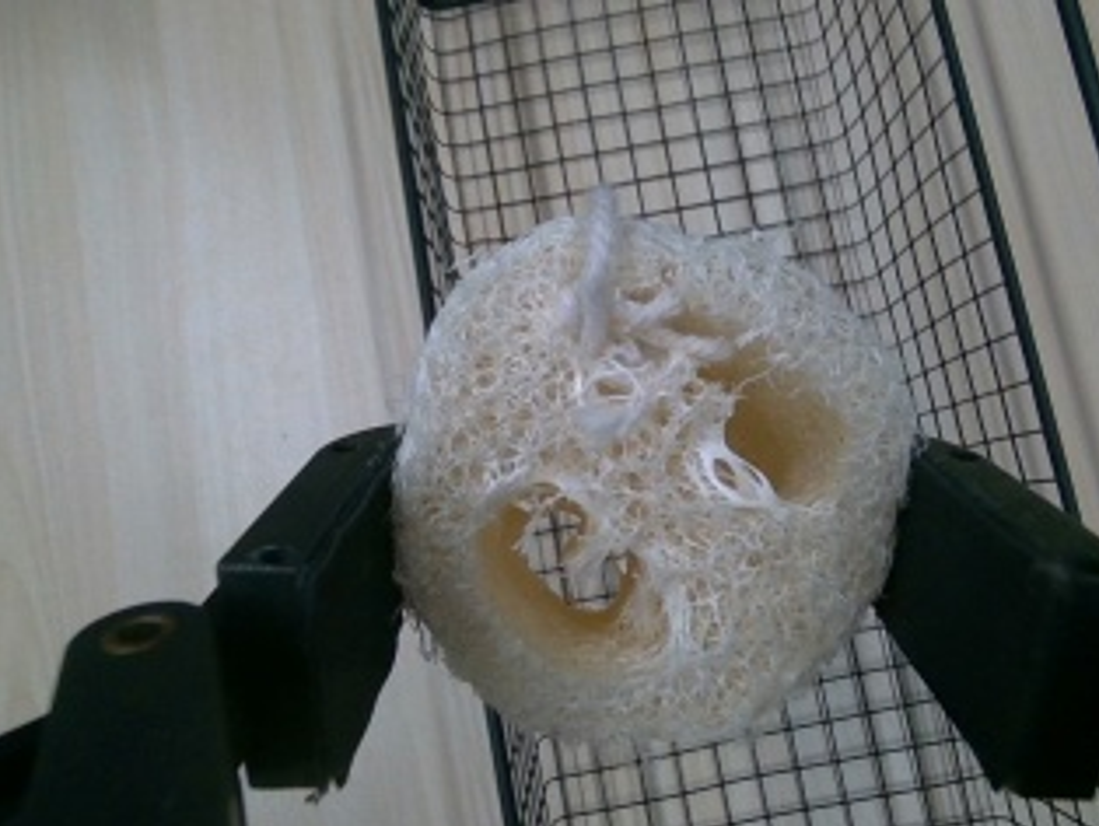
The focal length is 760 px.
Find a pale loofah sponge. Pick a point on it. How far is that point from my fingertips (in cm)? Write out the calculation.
Where the fingertips would meet: pixel (625, 464), depth ~ 11.2 cm
Pale loofah sponge: pixel (663, 428), depth ~ 7.0 cm
Ahead = object depth - fingertip depth = 7.0 - 11.2 = -4.2 cm
Right of the fingertips ~ 0.0 cm
Down from the fingertips ~ -0.6 cm
Straight-line distance = sqrt(ahead**2 + right**2 + down**2) = sqrt((-4.2)**2 + 0.0**2 + (-0.6)**2) = 4.2 cm
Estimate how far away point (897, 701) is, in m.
0.249
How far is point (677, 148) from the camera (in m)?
0.276
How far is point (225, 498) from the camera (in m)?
0.264
